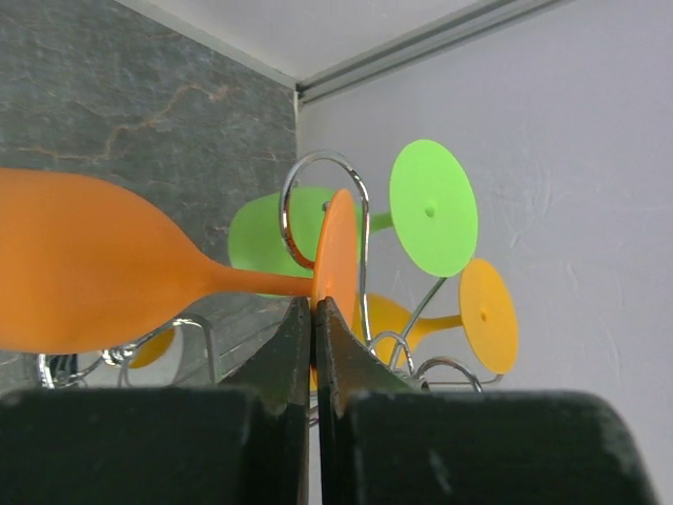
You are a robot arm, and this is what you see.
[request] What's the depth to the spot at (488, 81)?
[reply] about 54.1 cm
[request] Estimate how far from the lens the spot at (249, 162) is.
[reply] about 59.5 cm
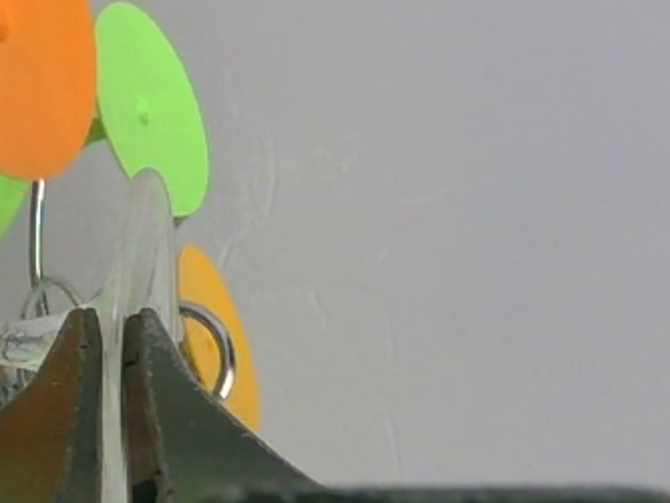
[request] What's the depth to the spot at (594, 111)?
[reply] about 54.6 cm
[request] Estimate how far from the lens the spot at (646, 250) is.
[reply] about 52.9 cm
